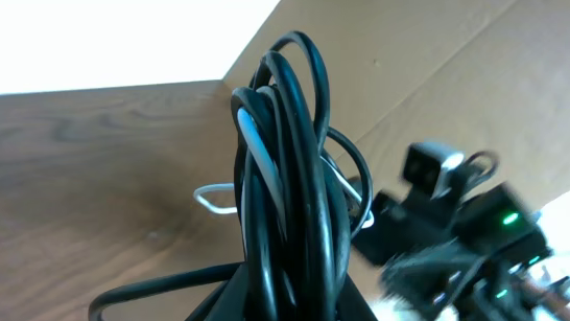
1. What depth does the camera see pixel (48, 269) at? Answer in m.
0.414 m
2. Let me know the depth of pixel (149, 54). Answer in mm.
703 mm
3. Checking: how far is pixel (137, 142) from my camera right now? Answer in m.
0.647 m
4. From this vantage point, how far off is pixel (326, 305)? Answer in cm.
7.7 cm
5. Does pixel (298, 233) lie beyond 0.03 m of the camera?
yes
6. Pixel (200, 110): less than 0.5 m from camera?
no
